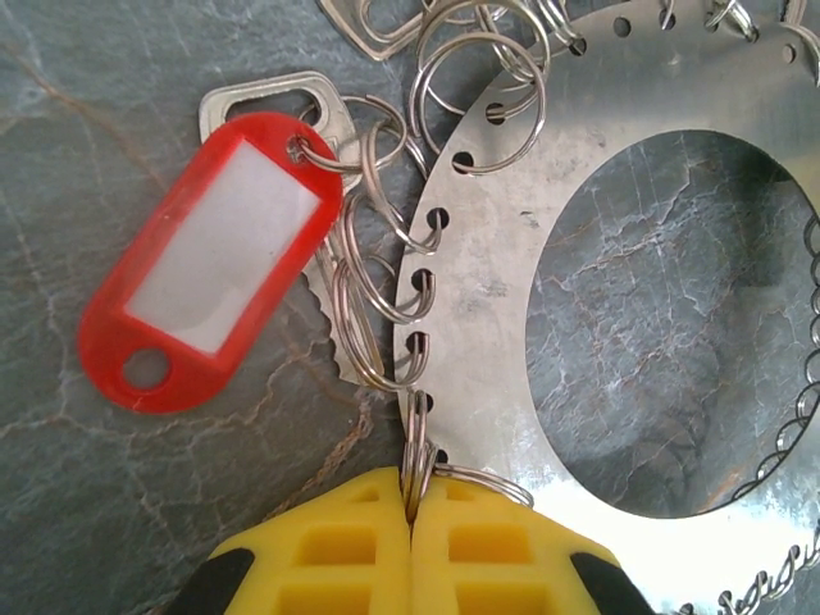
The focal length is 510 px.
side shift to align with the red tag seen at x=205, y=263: left 30 mm
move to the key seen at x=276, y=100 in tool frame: left 22 mm, then up 67 mm, then forward 17 mm
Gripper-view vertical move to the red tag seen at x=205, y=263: up
